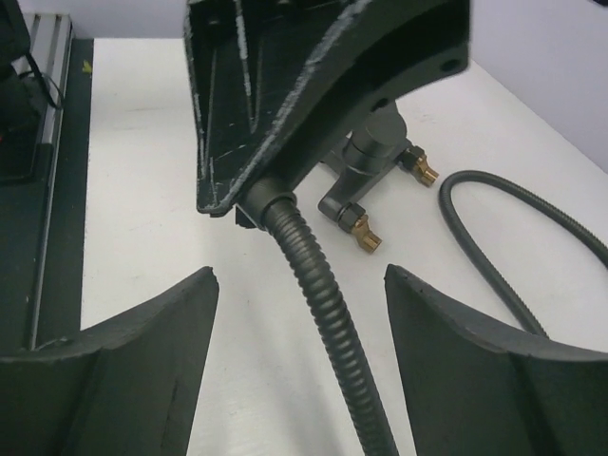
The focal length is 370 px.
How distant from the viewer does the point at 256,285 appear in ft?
1.106

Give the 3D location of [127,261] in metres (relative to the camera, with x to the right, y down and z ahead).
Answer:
(-0.161, 0.026, 0.334)

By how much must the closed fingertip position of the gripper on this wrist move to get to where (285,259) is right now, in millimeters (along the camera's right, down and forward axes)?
(-18, 8, 210)

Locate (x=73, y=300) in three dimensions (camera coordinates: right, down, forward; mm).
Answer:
(-191, 56, 303)

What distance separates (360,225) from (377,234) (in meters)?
0.034

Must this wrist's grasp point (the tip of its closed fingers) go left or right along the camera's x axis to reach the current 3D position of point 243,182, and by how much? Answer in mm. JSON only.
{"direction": "left", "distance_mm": 21}

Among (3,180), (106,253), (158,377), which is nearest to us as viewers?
(158,377)

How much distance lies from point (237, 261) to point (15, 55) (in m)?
0.298

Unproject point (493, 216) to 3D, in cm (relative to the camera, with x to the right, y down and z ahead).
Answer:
(23.0, -2.1, 45.0)

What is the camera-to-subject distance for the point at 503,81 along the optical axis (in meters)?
0.710

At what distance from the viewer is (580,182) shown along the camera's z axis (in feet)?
1.736

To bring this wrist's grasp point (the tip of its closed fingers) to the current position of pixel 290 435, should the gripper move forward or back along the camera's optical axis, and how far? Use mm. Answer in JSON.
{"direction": "forward", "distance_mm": 113}

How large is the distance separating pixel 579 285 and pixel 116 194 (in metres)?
0.503

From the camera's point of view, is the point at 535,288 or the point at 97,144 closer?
the point at 535,288

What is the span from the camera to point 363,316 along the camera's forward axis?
13.07 inches

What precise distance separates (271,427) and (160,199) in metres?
0.250

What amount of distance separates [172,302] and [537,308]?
38.2 cm

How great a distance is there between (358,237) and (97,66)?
0.459 metres

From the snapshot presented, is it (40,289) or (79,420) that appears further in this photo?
(40,289)

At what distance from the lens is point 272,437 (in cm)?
25.9

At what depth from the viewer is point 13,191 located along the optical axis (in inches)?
14.18

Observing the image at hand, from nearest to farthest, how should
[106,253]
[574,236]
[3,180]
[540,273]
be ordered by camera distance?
[106,253]
[3,180]
[540,273]
[574,236]

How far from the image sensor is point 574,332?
1.172ft

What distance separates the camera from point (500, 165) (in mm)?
524

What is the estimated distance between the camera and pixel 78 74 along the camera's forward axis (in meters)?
0.519

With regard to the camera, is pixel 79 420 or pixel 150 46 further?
pixel 150 46

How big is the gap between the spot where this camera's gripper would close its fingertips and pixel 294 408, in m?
0.168
